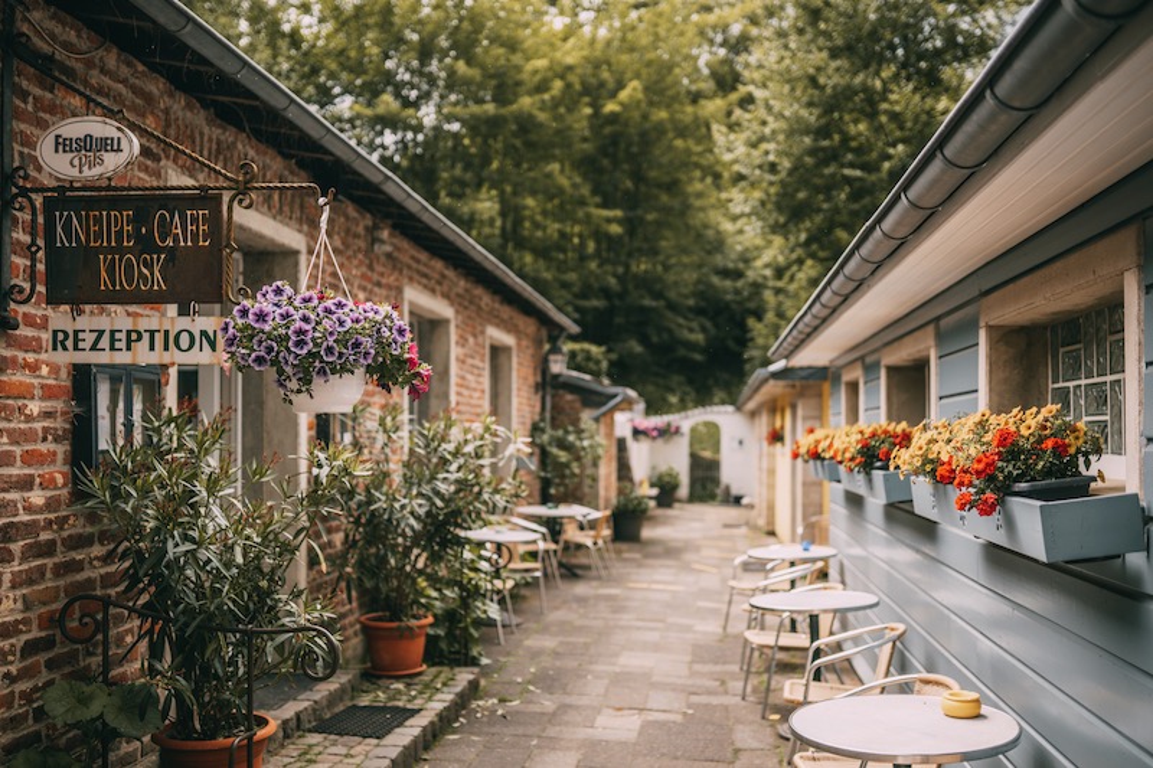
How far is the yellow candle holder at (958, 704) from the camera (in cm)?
289.8
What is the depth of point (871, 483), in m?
4.707
